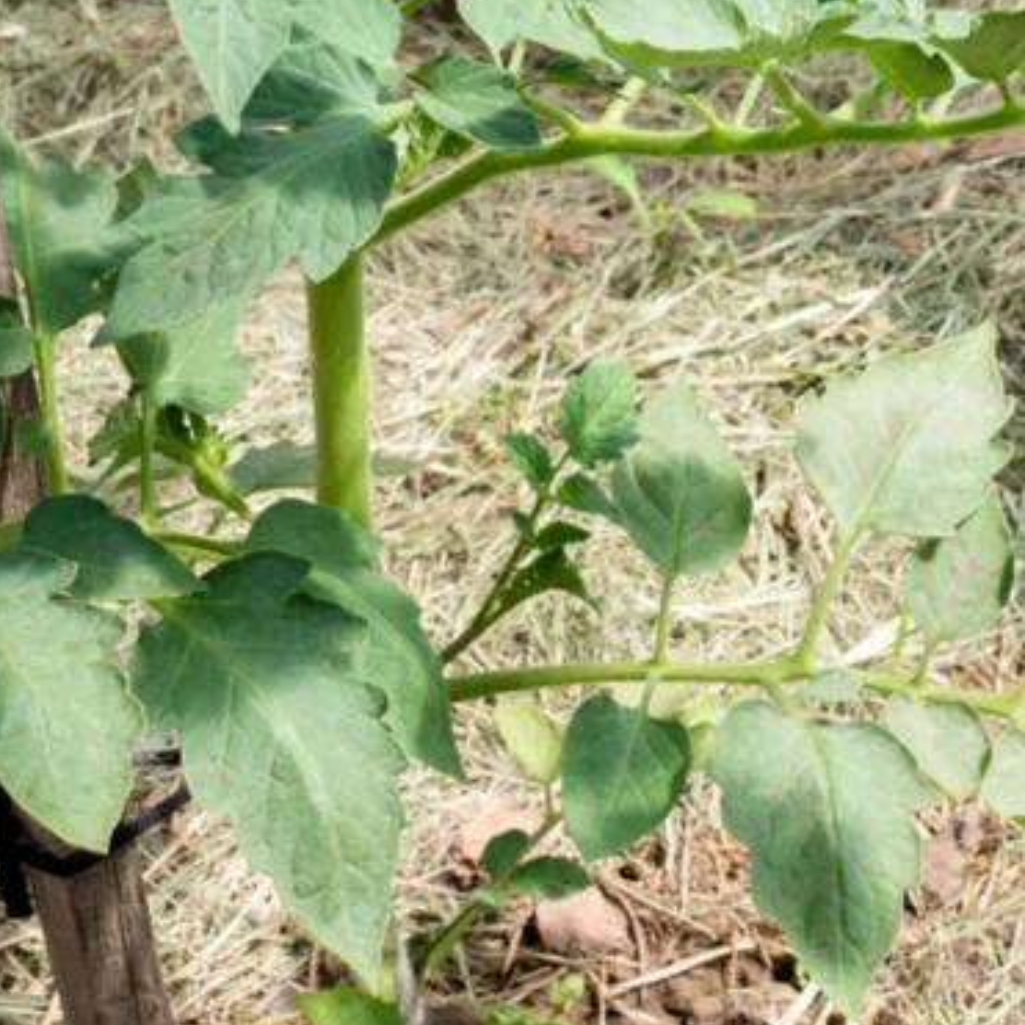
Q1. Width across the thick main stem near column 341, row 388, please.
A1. approximately 1.2 cm

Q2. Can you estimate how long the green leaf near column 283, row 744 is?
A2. approximately 8.5 cm

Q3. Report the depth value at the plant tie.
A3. approximately 80.9 cm

